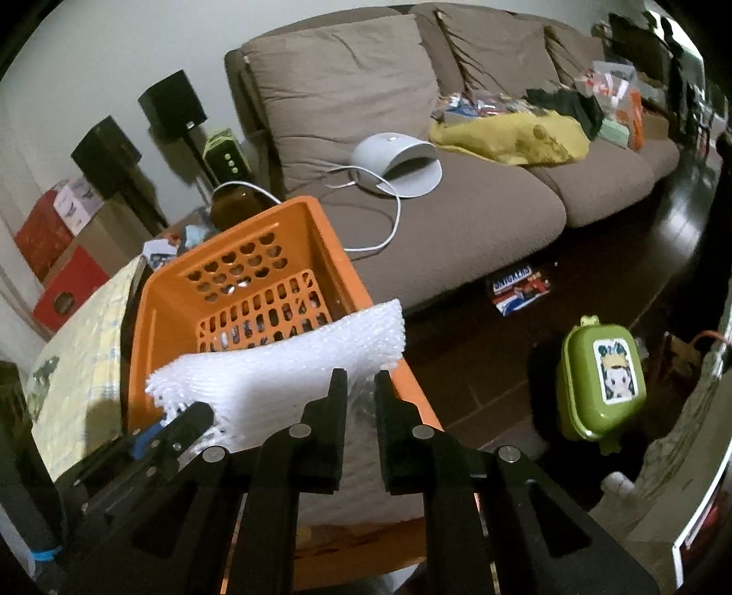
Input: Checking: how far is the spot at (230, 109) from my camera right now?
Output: 794 mm
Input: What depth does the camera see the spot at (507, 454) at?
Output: 63 mm
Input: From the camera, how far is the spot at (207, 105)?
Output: 742 mm
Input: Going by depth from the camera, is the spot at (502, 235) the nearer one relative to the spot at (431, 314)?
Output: Yes
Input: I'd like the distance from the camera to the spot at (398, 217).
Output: 477 mm
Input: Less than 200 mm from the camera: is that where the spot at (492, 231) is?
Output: No
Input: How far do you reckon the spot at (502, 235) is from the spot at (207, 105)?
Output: 1068 mm
